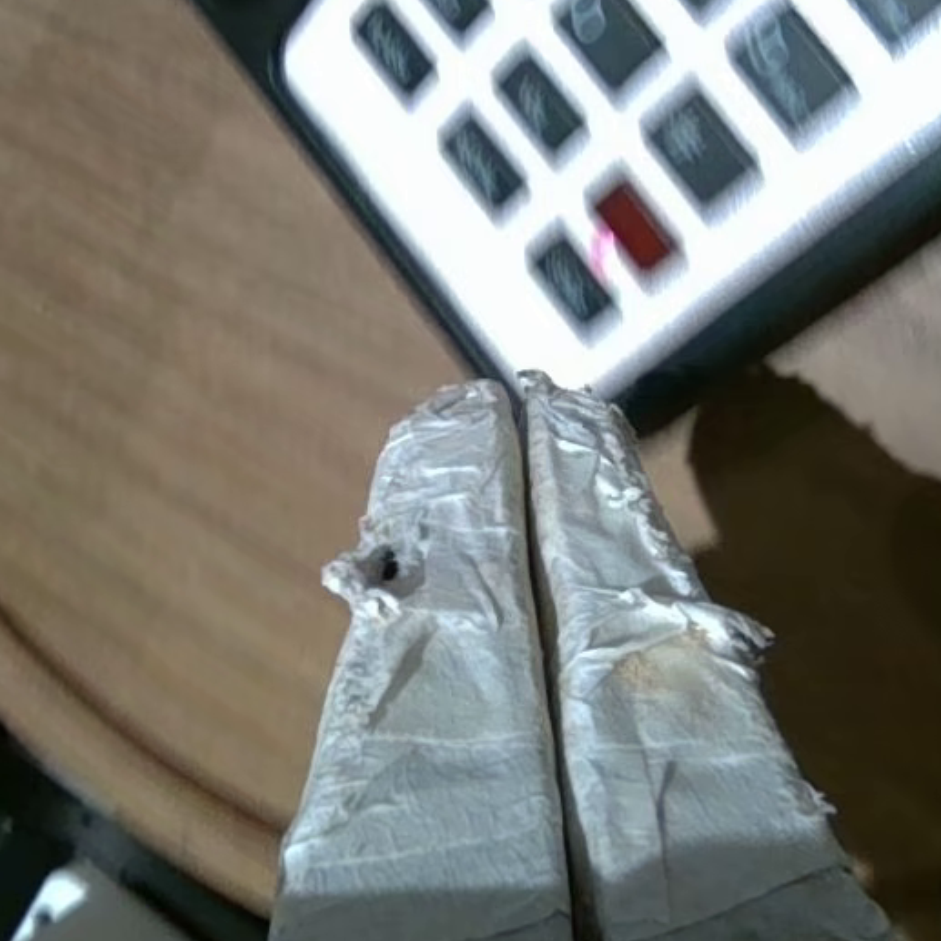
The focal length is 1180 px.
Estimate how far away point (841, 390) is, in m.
0.182
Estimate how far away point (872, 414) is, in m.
0.180
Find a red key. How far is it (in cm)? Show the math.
Location: (621, 210)
Edge pixels: (607, 190), (661, 263)
Span in pixels = √((661 - 607)² + (263 - 190)²) = 91 px
Real span ≈ 1.2 cm
Depth = focal length · real span / span in pixels = 1180 · 1.2 / 91 = 15.6 cm
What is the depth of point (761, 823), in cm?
8.0
